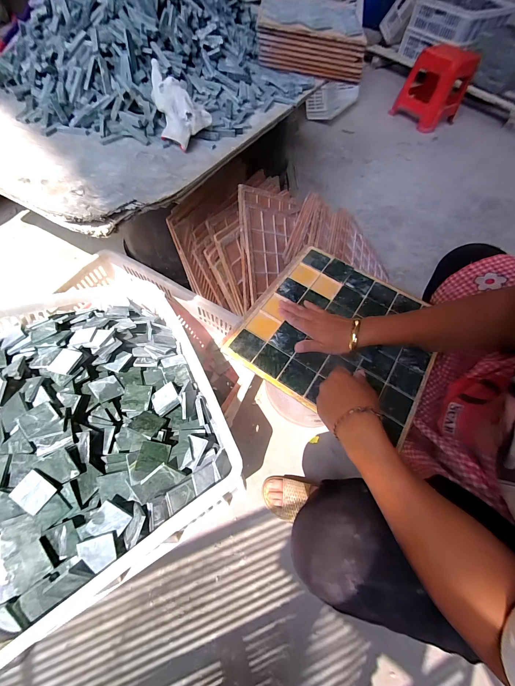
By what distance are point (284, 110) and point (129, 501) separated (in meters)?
0.909

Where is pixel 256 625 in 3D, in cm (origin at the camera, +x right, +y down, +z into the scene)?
(-0.3, 56.2, 54.0)

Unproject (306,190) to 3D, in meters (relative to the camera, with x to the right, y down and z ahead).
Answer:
(0.231, -0.712, 1.272)

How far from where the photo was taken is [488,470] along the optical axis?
344 mm

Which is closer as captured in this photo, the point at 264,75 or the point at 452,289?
the point at 452,289

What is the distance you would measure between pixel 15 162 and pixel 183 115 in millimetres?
309

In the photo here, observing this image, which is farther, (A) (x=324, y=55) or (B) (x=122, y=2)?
(A) (x=324, y=55)

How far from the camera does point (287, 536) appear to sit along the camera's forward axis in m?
0.634

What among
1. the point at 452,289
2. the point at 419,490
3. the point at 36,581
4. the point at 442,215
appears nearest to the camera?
the point at 419,490

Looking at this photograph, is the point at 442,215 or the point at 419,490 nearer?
the point at 419,490

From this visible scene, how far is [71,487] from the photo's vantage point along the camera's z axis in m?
0.420

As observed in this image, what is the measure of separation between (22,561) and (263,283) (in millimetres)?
649

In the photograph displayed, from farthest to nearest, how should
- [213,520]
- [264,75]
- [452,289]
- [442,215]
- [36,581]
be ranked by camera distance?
1. [442,215]
2. [264,75]
3. [213,520]
4. [452,289]
5. [36,581]

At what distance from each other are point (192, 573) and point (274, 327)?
0.558m

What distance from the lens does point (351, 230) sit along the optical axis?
0.870 m

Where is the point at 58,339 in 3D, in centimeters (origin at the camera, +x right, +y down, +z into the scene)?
(-40.3, -0.7, 55.0)

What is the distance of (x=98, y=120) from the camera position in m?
0.545

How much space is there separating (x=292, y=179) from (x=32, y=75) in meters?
0.980

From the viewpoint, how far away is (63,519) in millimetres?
409

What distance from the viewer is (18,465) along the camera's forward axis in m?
0.415

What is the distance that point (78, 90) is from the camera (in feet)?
1.805

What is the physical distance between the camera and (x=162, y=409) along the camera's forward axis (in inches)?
19.72

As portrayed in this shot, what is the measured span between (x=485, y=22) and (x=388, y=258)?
196.0cm
